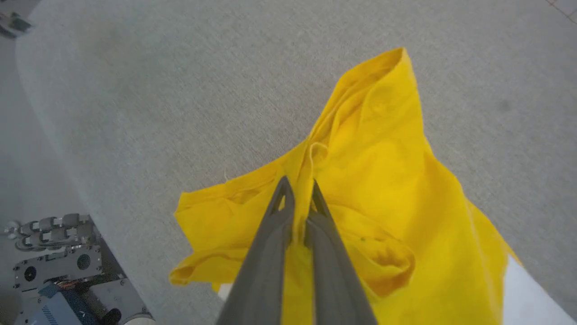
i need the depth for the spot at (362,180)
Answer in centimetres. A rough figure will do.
The camera is 15 centimetres from the spot at (362,180).
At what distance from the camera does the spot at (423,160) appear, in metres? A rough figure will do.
Around 0.15 metres.
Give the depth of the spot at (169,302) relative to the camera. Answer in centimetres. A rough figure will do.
The camera is 15 centimetres from the spot at (169,302).
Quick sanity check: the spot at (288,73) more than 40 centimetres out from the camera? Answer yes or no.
No
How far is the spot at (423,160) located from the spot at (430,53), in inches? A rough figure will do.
Somewhere around 4 inches.
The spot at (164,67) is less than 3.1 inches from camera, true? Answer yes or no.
No
